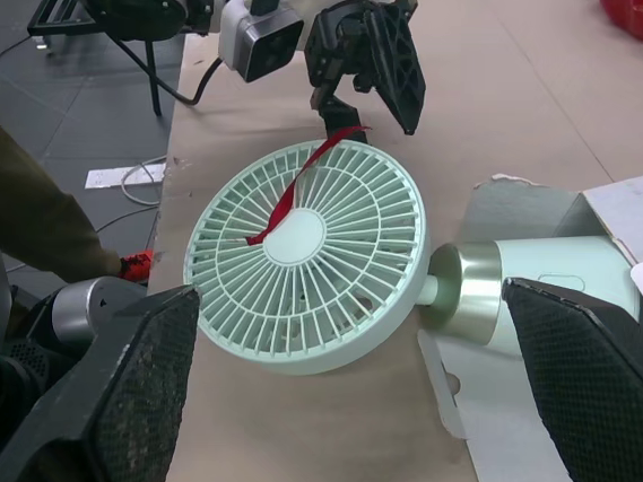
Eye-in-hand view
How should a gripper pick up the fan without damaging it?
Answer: Grip it gently by its sturdy handle or the outer rim, and avoid pressing on the thin grille slats.
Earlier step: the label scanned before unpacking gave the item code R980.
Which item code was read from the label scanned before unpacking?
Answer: R980
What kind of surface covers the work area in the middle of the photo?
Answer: A plain tan or light brown tabletop
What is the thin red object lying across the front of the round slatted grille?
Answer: It is a strip of red ribbon.
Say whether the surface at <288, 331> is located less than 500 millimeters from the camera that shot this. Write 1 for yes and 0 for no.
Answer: 1
